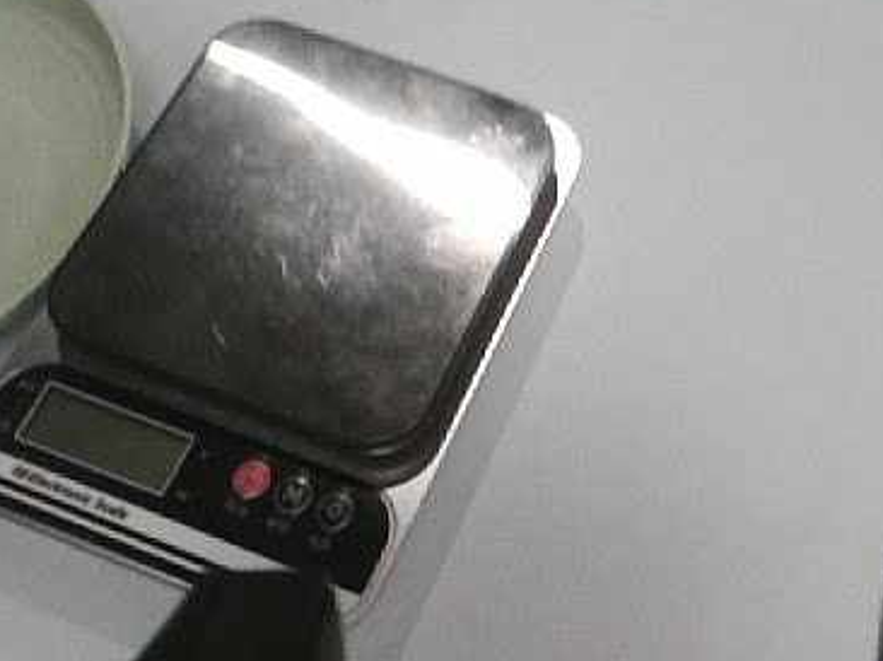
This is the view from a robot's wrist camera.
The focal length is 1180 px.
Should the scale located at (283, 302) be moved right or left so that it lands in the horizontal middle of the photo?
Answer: Right.
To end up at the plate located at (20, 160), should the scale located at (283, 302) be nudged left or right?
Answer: Left.
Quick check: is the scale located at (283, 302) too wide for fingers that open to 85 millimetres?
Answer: Yes.
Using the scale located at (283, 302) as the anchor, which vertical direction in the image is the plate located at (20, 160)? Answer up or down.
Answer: Up.
